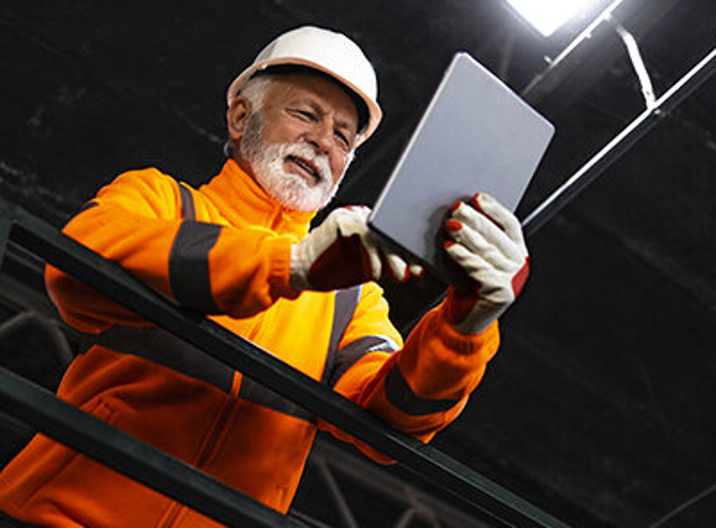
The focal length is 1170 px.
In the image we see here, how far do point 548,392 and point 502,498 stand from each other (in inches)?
177

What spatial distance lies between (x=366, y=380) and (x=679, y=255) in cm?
384

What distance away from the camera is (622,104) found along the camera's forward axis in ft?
17.4

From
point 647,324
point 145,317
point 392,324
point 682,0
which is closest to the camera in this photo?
point 145,317

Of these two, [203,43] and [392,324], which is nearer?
[392,324]

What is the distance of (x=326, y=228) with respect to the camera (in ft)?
6.45

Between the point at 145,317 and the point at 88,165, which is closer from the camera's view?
the point at 145,317

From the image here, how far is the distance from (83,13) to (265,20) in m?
0.80

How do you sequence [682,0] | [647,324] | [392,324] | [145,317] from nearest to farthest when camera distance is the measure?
1. [145,317]
2. [392,324]
3. [682,0]
4. [647,324]

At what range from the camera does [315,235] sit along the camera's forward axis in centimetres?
197

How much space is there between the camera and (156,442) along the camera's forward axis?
2.05 m

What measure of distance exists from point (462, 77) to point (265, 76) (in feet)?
2.89

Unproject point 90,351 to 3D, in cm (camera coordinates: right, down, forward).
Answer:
(-51, 17, 222)

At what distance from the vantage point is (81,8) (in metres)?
5.10

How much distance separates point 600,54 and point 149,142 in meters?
2.14

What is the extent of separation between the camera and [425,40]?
5.18 m

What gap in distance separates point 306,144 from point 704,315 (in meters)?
3.93

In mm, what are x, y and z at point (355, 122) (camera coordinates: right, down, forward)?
(-6, -334, 2750)

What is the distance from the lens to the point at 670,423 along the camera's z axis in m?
6.51

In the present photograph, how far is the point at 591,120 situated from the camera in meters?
5.33

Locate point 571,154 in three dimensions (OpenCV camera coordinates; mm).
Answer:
(999, -510, 5461)

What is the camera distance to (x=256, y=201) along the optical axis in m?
2.52

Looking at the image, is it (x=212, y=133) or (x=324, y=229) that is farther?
(x=212, y=133)
